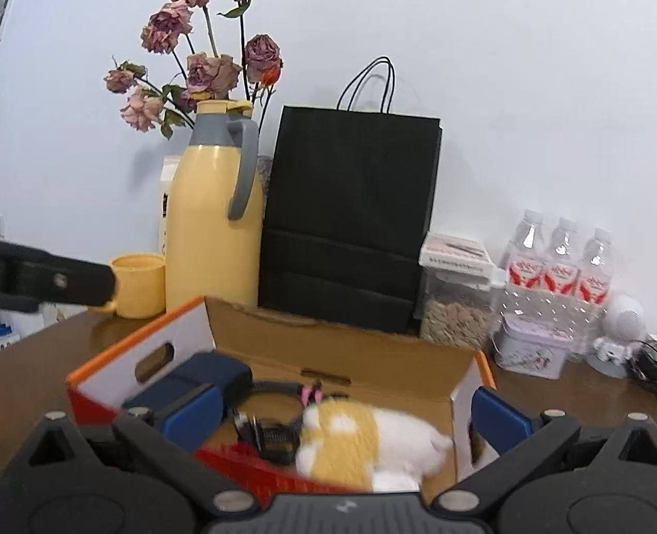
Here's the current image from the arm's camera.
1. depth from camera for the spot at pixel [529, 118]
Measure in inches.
I'd say 21.1 in.
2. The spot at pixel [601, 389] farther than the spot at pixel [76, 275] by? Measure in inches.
The spot at pixel [601, 389] is farther by 12.5 in.
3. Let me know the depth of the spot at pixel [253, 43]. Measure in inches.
About 18.8 in.
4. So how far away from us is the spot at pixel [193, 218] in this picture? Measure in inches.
18.7 in, roughly.
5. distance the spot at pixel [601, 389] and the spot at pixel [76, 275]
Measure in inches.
Around 24.6 in.
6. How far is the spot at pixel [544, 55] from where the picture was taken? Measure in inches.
The depth is 19.7 in.
